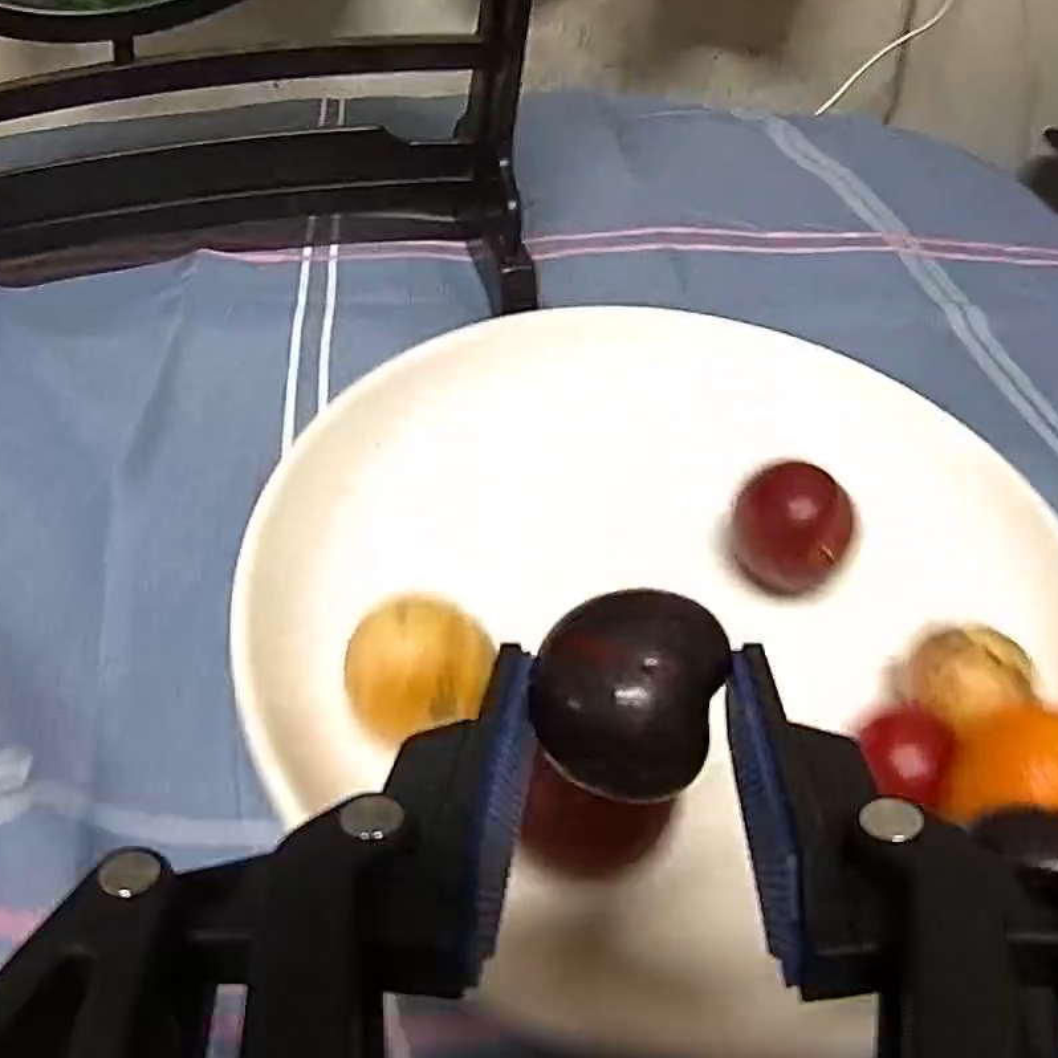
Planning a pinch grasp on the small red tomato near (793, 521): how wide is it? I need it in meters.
approximately 0.038 m
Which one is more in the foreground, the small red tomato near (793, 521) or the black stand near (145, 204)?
the small red tomato
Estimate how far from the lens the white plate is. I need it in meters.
approximately 0.264 m
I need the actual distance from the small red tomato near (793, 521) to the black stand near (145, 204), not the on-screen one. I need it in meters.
approximately 0.309 m
